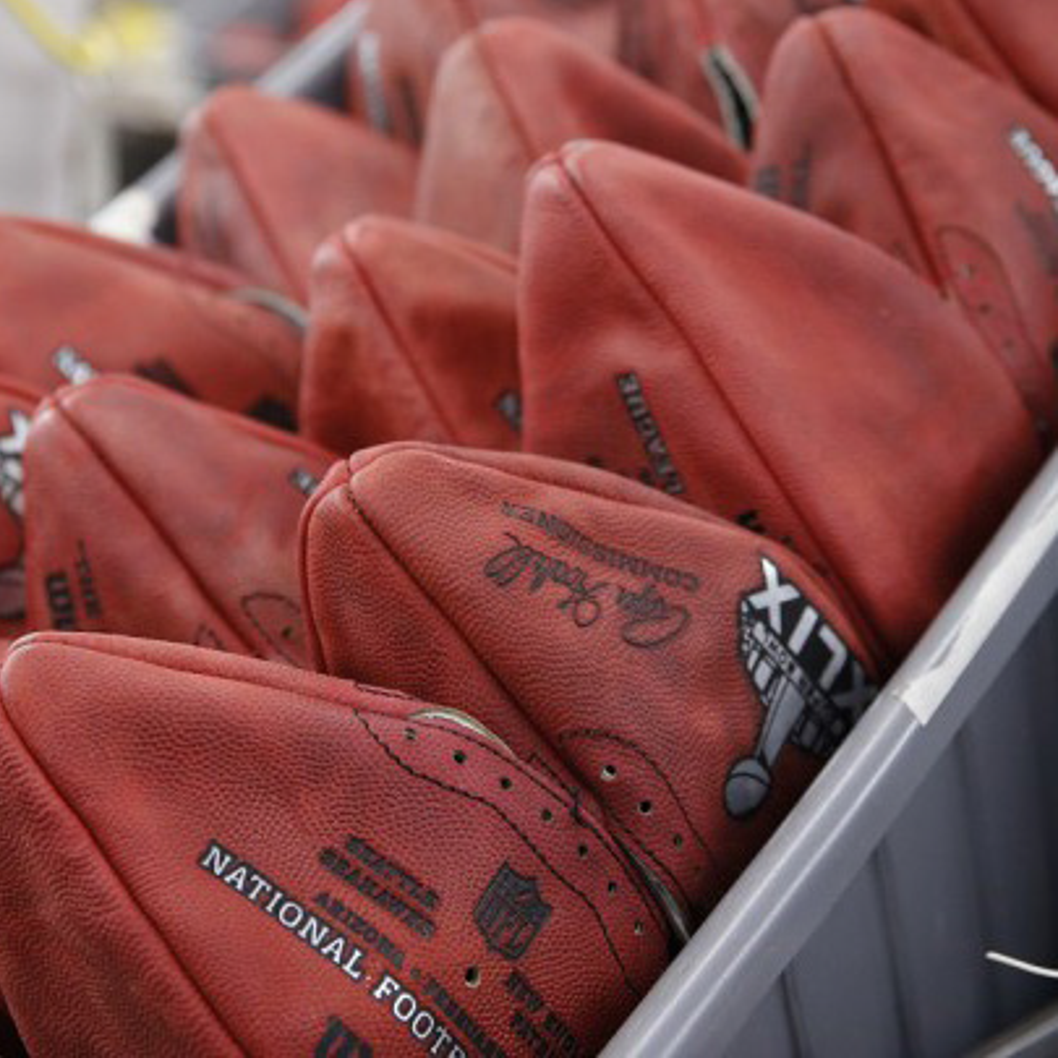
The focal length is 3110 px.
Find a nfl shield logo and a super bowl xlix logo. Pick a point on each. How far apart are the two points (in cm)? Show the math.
Nfl shield logo: pixel (510, 913), depth ~ 96.6 cm
Super bowl xlix logo: pixel (792, 685), depth ~ 104.3 cm
Gap across the image ~ 12.0 cm
Depth gap = 104.3 - 96.6 = 7.7 cm
Distance = sqrt(gap across the image**2 + depth gap**2) = sqrt(12.0**2 + 7.7**2) = 14.3 cm
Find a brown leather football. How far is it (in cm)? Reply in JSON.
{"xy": [591, 638], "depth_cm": 101.3}
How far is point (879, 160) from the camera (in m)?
1.179
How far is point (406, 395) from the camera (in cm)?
116.5
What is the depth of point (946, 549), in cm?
110.0
